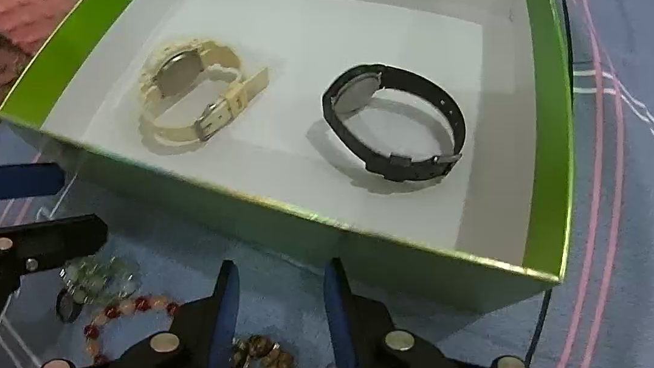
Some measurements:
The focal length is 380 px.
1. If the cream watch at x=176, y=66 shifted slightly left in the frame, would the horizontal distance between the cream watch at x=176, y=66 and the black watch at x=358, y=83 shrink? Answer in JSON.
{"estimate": "no"}
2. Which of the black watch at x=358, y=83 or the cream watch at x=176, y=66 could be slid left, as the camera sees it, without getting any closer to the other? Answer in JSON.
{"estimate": "the cream watch"}
